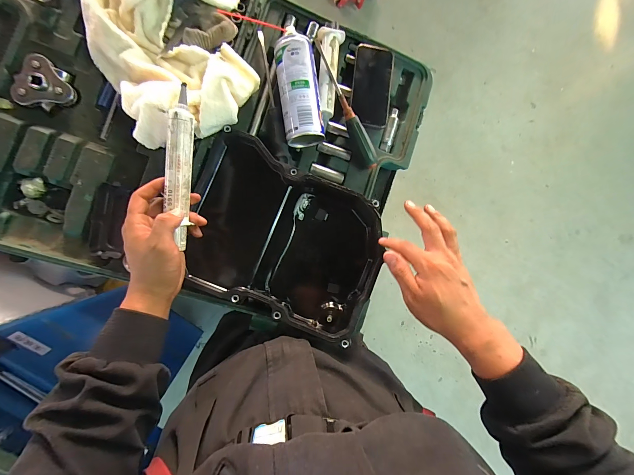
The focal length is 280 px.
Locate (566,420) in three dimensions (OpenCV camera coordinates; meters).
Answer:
(0.255, 0.187, 0.285)

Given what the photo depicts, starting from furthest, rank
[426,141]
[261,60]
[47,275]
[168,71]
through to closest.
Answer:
[426,141] → [47,275] → [261,60] → [168,71]

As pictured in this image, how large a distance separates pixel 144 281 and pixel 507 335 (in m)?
0.439

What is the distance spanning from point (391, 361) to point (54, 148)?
5.528 ft

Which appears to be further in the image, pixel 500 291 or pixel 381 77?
pixel 500 291

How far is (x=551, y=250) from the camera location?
70.01 inches

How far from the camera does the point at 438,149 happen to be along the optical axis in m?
1.595

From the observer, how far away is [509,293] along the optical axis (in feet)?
5.673

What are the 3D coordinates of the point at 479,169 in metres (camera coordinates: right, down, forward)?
(0.968, -0.406, 1.656)

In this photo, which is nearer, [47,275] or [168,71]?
[168,71]

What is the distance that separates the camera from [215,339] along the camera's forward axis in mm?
753

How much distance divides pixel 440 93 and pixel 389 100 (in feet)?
4.312

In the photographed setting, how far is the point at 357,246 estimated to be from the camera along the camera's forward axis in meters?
0.499

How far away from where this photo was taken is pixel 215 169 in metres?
0.459

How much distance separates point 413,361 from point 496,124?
1.485m

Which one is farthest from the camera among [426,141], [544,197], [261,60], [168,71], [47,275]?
[544,197]

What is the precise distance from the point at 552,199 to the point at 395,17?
4.748 ft

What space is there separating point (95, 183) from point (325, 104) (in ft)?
1.283

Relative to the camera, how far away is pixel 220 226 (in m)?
0.523

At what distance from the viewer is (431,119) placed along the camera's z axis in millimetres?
1565

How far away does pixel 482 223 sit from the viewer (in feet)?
5.483

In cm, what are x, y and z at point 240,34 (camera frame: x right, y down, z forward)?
(-13.1, -34.5, 47.4)

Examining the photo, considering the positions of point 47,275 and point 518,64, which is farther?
point 518,64
